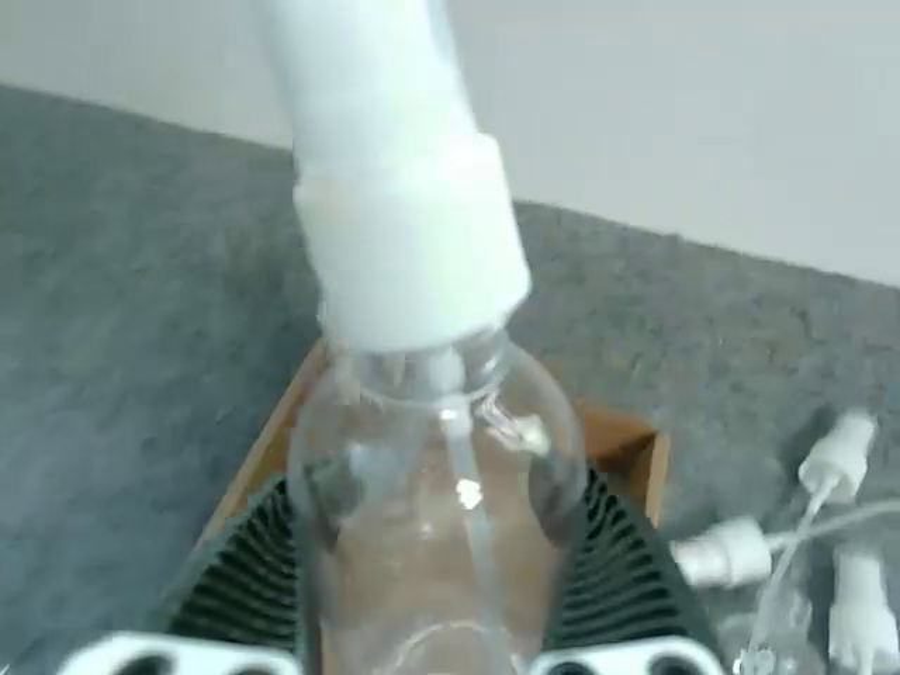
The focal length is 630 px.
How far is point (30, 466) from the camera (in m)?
0.283
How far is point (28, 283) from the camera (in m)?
0.345
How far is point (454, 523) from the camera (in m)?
0.090
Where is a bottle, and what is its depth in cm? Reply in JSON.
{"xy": [439, 474], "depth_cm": 8.8}
